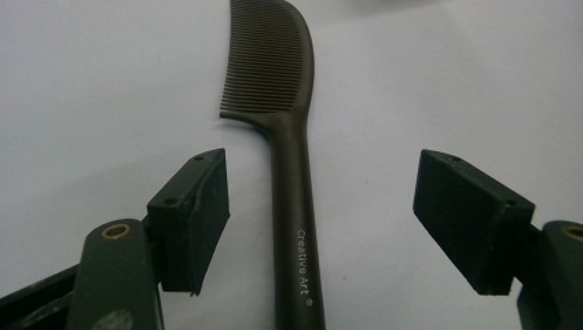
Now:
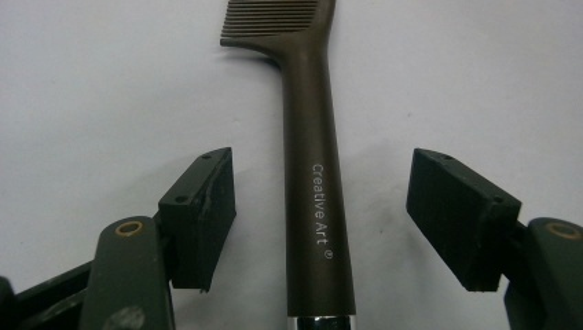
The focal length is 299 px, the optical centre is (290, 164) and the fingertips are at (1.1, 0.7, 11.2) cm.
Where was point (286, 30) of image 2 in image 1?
[274, 109]
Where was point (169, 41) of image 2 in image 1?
[174, 108]
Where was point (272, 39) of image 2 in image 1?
[263, 115]
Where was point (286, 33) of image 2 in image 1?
[274, 111]
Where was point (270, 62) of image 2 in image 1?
[260, 133]
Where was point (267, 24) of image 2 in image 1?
[258, 101]
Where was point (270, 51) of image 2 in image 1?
[261, 126]
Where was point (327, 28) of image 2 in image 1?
[307, 109]
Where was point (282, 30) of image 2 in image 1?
[271, 108]
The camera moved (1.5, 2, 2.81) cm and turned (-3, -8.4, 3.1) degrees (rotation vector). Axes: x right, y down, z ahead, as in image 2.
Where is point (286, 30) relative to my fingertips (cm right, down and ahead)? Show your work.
Match in image 1: (274, 109)
Lens distortion: small
Corrected for the turn = (274, 109) rotated by (3, 8.4, -3.1) degrees = (315, 92)
Shift in y = 92 - 30 = 62 px
Pixels from centre = 92 - 164 = -72 px
Depth = (focal length · move down - pixels from centre · move ahead) / shift = (299 · 2 - (-72) · 2.81) / 62 = (598 - (-202.32)) / 62 = 800.32 / 62 = 12.9 cm
Right of the camera = (x - centre x) · depth / focal length = (286 - 290) · 12.9 / 299 = -0.2 cm
Down from the camera = (y - centre y) · depth / focal length = (30 - 164) · 12.9 / 299 = -5.8 cm
From the fingertips = (right, down, depth) - fingertips = (-0.2, -5.8, 12.9) - (1.1, 0.7, 11.2) = (-1.3, -6.5, 1.7) cm
Would closing now pinch that exact spot? no
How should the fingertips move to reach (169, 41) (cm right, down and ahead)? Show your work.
Match in image 1: (174, 108)
Lens distortion: small
Corrected for the turn = (174, 108) rotated by (3, 8.4, -3.1) degrees = (218, 100)
Shift in y = 100 - 41 = 59 px
Pixels from centre = 100 - 164 = -64 px
Depth = (focal length · move down - pixels from centre · move ahead) / shift = (299 · 2 - (-64) · 2.81) / 59 = (598 - (-179.84)) / 59 = 777.84 / 59 = 13.2 cm
Right of the camera = (x - centre x) · depth / focal length = (169 - 290) · 13.2 / 299 = -5.3 cm
Down from the camera = (y - centre y) · depth / focal length = (41 - 164) · 13.2 / 299 = -5.4 cm
From the fingertips = (right, down, depth) - fingertips = (-5.3, -5.4, 13.2) - (1.1, 0.7, 11.2) = (-6.4, -6.1, 2.0) cm
Would closing now pinch that exact spot? no
